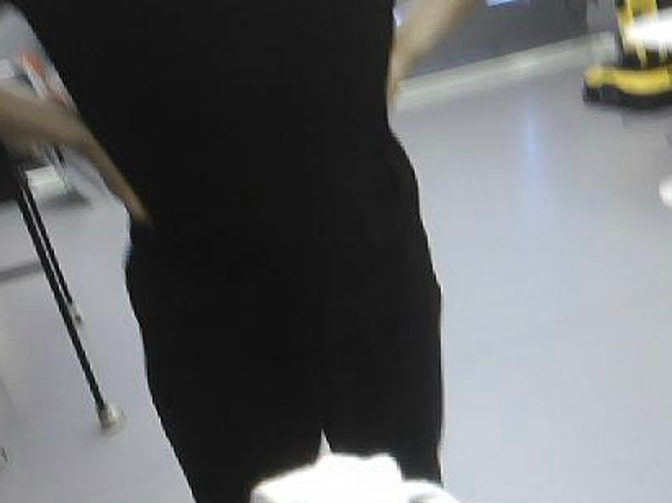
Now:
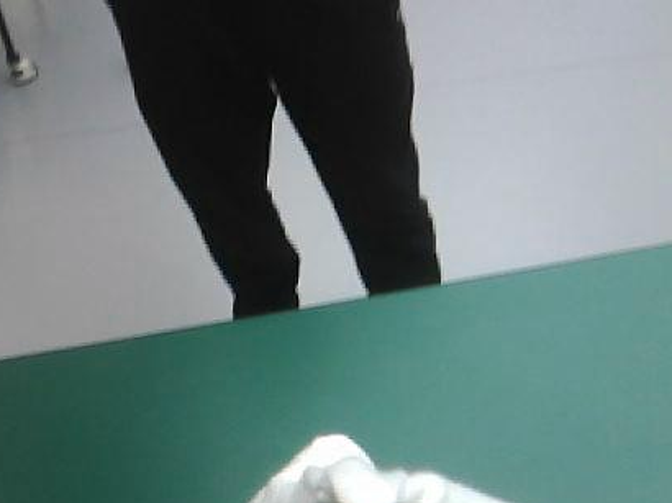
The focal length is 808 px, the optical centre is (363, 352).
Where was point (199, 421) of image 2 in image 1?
out of view
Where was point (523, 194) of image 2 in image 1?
[516, 472]
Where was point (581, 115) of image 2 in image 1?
[548, 379]
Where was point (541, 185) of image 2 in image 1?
[531, 459]
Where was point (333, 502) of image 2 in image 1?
moved
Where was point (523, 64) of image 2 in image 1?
[478, 342]
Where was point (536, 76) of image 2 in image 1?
[494, 350]
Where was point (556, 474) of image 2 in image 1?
out of view
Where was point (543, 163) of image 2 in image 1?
[526, 434]
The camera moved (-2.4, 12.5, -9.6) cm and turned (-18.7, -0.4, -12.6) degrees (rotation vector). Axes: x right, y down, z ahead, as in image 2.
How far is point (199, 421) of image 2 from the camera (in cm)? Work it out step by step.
Match in image 1: out of view, so can't triangulate
Depth by eye: about 62.8 cm
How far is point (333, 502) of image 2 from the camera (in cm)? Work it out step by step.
Match in image 1: it moved, so can't triangulate
Depth by eye: about 11.8 cm
